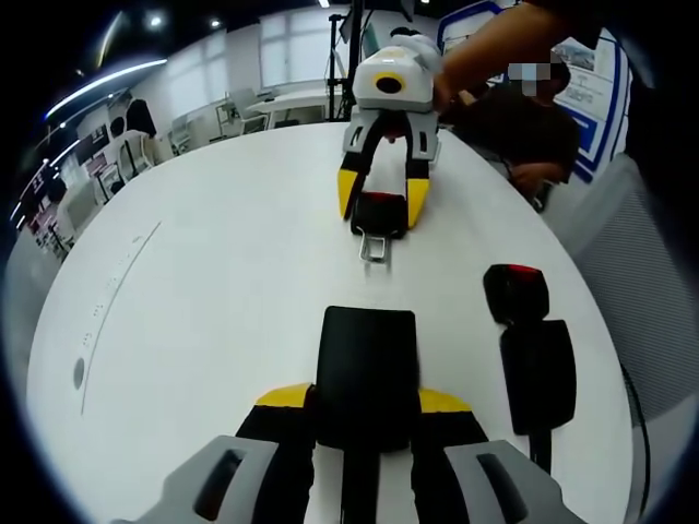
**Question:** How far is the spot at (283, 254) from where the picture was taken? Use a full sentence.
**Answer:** The spot at (283, 254) appears at a camera distance of 19.4 centimetres.

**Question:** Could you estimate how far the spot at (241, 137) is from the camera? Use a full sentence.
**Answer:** The spot at (241, 137) lies at roughly 51.3 centimetres from the camera.

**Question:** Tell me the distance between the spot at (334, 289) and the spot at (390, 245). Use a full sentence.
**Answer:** Measured point to point, the spot at (334, 289) and the spot at (390, 245) are 6.7 centimetres apart.

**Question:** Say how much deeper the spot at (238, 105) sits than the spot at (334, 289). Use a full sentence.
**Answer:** Seen from the camera, the spot at (238, 105) lies further off than the spot at (334, 289) by about 102.9 centimetres.

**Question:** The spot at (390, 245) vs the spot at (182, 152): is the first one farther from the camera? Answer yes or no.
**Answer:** no

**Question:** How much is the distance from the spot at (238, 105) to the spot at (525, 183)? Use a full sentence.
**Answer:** Taking depth into account, the spot at (238, 105) and the spot at (525, 183) are 190.6 centimetres apart.

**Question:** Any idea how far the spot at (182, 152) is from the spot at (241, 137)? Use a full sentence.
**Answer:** A straight line from the spot at (182, 152) to the spot at (241, 137) would be 323.4 centimetres long.

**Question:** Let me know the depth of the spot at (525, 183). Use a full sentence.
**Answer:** In this image, the depth of the spot at (525, 183) is roughly 56.2 centimetres.

